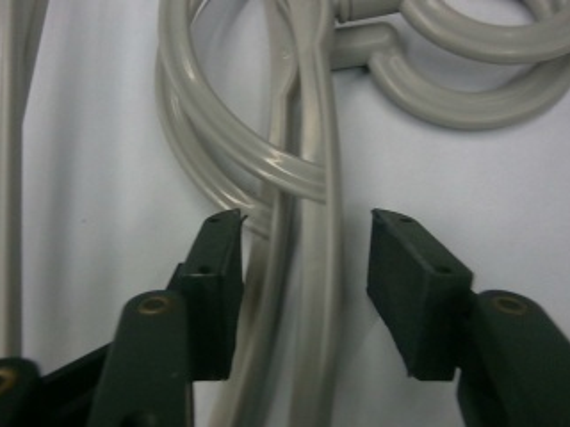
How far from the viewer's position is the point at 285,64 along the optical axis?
0.402ft

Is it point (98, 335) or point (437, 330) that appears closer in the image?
point (437, 330)

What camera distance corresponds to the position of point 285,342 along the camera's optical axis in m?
0.108

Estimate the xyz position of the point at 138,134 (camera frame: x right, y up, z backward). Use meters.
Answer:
(-0.052, 0.028, -0.134)

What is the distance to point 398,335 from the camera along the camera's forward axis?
0.259ft

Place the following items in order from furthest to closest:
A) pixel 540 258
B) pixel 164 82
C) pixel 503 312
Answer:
pixel 164 82
pixel 540 258
pixel 503 312

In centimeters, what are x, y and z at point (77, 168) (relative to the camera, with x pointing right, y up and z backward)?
(-7.4, 1.6, -13.4)

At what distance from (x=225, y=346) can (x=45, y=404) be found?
0.030 meters

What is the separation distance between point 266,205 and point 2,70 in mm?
99

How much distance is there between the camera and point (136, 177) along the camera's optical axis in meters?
0.130

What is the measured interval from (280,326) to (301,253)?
25 mm

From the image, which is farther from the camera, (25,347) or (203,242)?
(25,347)

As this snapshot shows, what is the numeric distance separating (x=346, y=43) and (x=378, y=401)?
10.4 centimetres

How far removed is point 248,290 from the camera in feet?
0.361

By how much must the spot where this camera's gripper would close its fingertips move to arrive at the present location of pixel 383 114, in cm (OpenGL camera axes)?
(2.4, 3.8, -1.0)

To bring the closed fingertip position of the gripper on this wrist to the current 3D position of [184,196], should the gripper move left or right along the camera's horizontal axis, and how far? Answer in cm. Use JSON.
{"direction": "left", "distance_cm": 4.0}

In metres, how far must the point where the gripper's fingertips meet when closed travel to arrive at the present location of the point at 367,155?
0.031

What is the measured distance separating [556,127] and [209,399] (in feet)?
0.415

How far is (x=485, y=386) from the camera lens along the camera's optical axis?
63 millimetres

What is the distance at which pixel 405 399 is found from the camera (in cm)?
9.9

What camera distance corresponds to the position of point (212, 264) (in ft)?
0.237

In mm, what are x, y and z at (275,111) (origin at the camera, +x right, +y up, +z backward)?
(-3, 32, -120)

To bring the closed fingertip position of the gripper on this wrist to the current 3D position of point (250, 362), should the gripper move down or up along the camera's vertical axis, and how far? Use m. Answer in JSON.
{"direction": "down", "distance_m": 0.034}

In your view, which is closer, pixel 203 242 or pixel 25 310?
pixel 203 242

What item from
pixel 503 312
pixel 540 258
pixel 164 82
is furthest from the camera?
pixel 164 82

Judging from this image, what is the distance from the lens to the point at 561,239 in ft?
0.344

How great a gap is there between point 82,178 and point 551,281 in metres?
0.147
